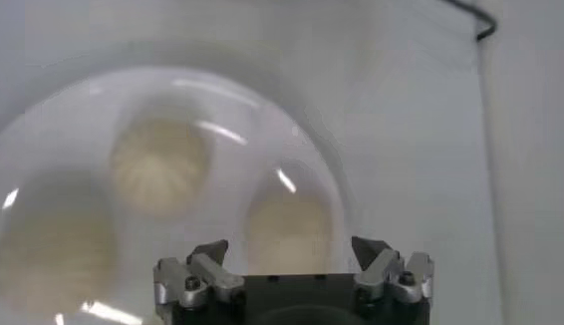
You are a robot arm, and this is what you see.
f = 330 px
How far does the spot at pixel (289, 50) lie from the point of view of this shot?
It's about 0.353 m away.
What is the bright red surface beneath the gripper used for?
The surface isn't red; it's whitish-grey.
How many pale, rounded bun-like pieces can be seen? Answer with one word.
Three
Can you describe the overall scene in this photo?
A gripper with dark and metallic jaws reaches in from the bottom edge over a pale surface. To the left is a large, round, shiny item with pale, rounded bun-like pieces visible in it. A thin dark object pokes in at the top right.
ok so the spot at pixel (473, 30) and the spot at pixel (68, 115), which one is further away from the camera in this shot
The spot at pixel (473, 30), by depth.
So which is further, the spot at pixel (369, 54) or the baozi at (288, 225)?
The spot at pixel (369, 54), it's more distant.
